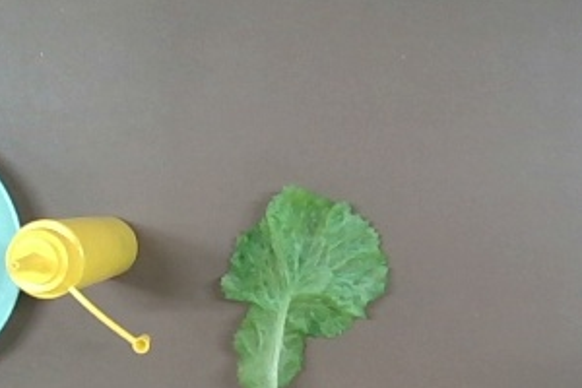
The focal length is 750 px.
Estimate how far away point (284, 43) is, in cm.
57.2
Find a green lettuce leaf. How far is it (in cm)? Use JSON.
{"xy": [309, 268], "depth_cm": 57.1}
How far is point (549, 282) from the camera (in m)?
0.585
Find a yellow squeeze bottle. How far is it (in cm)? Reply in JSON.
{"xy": [55, 257], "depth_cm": 43.8}
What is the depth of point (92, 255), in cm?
47.7
